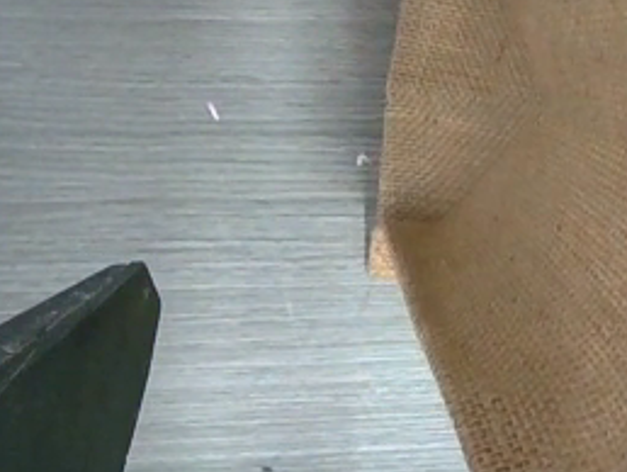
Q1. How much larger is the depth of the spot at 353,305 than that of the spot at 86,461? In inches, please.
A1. 9.5

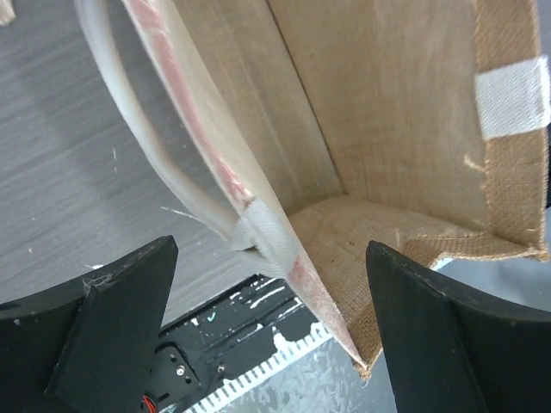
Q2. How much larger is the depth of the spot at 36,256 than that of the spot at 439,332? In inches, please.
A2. 10.7

